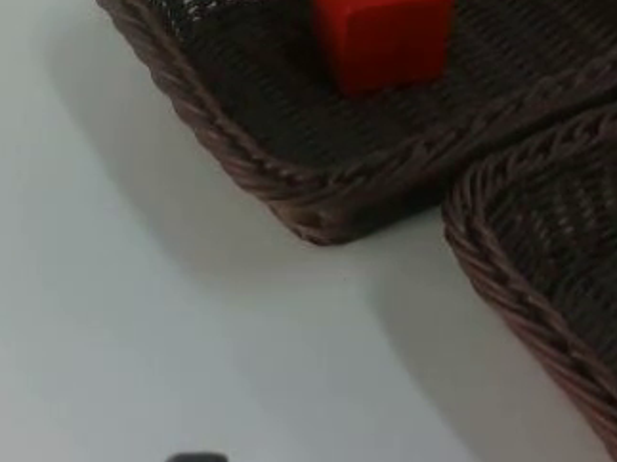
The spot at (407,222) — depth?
51.2 cm

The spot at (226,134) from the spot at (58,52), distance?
17.1 cm

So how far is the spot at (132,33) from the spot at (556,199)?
18.6 cm

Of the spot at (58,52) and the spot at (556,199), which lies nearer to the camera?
the spot at (556,199)

